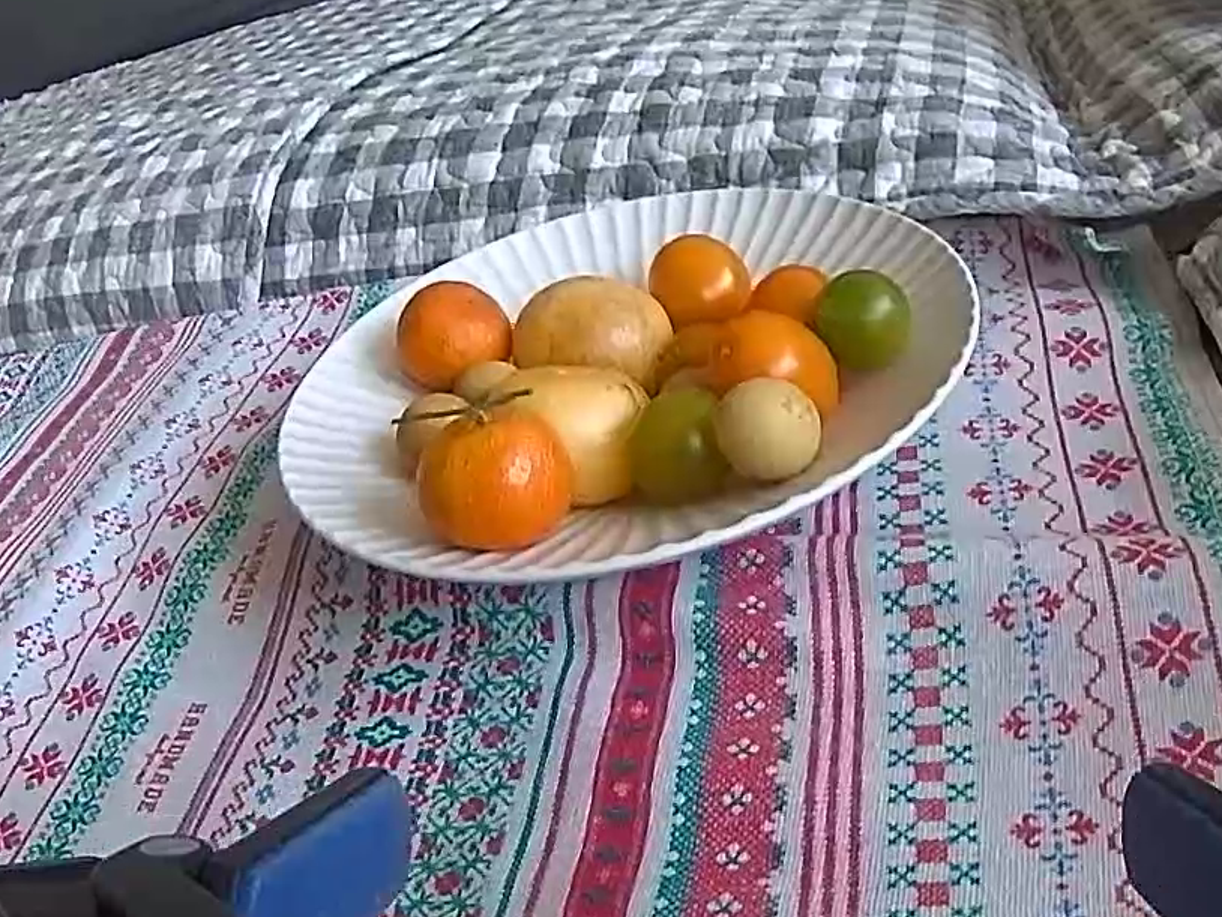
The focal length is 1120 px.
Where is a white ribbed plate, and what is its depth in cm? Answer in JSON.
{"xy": [344, 482], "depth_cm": 30.5}
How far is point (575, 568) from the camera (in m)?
0.25
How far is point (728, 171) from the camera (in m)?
0.43
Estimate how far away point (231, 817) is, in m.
0.26
